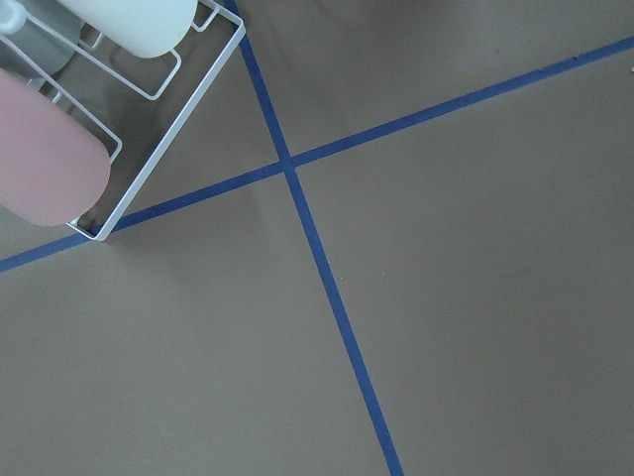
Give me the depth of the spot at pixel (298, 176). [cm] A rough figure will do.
Roughly 39 cm from the viewpoint.
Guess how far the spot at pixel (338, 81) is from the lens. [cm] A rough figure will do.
I'd estimate 40 cm.
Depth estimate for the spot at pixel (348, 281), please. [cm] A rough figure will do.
About 38 cm from the camera.
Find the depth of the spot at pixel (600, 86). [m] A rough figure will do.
That's 0.39 m.
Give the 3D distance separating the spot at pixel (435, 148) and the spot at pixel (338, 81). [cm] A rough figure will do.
The distance is about 10 cm.
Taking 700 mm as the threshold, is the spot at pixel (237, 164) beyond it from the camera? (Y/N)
N
